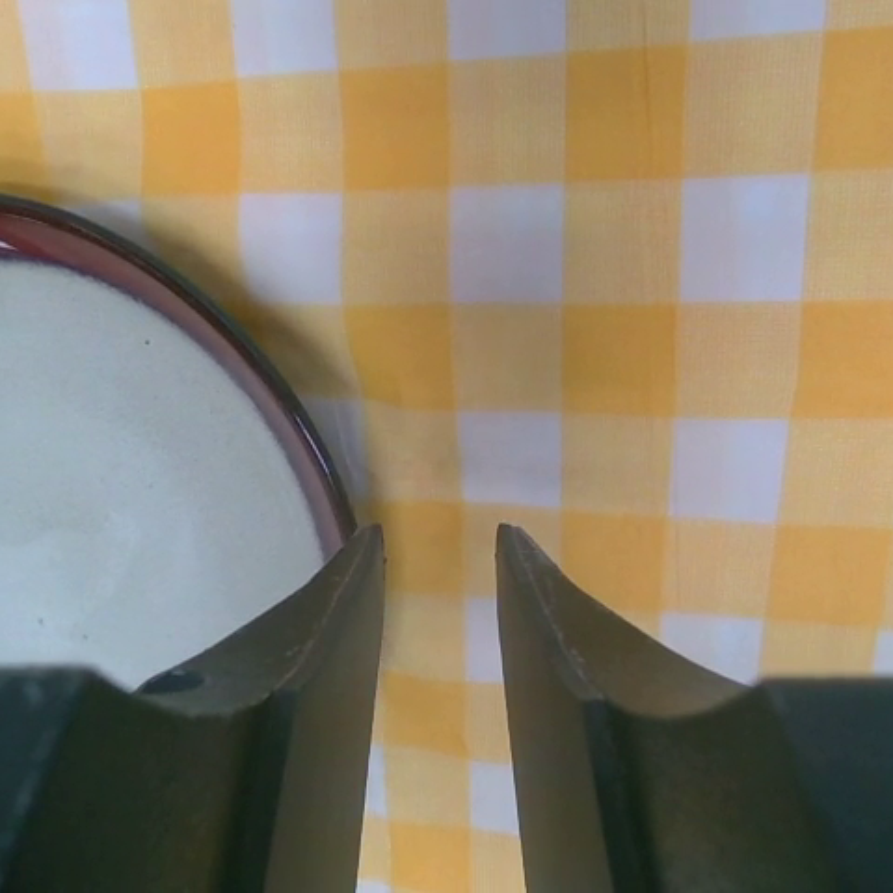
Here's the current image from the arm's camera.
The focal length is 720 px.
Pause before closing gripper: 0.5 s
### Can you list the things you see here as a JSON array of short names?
["plate", "checked cloth", "gripper fingers"]

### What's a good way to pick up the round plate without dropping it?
Grip it firmly by the rim.

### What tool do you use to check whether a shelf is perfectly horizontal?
A spirit level

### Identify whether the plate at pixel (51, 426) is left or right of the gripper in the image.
Left.

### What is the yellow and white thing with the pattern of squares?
It is a checked cloth, like a tablecloth.

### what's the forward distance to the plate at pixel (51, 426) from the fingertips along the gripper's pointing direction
Roughly 54 mm.

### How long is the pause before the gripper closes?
0.5 s

